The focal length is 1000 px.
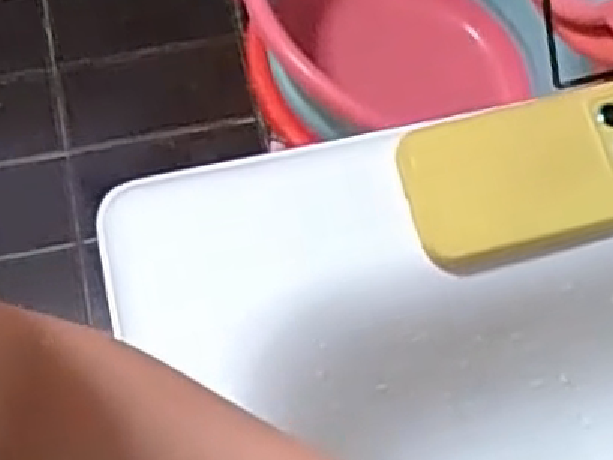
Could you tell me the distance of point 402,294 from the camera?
0.585 meters

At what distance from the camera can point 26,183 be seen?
165.5 centimetres

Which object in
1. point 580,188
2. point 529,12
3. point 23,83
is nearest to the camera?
point 580,188

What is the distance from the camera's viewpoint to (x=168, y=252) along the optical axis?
592 millimetres

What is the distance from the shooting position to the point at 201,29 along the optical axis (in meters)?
1.789

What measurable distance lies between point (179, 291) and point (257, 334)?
0.053m

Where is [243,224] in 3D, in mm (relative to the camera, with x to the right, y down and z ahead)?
(-37, -3, 590)

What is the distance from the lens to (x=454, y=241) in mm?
579

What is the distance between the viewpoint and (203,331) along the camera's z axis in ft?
1.950

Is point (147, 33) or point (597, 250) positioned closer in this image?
point (597, 250)

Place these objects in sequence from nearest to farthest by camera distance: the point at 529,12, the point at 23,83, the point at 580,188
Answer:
the point at 580,188 < the point at 529,12 < the point at 23,83

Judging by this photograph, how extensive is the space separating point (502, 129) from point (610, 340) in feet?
0.508

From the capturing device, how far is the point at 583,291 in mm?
601

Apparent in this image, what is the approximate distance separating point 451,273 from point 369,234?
0.053 m

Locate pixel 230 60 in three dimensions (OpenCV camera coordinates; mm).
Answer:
(-129, -288, 1706)

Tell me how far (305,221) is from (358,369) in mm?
96

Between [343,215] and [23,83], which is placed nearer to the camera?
[343,215]

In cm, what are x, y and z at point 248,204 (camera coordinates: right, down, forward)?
(-3.4, -1.5, 59.2)

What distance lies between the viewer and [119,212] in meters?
0.595

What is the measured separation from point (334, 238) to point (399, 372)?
0.094 metres

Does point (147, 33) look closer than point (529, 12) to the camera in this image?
No

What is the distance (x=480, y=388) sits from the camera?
631 millimetres

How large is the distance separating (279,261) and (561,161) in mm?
178
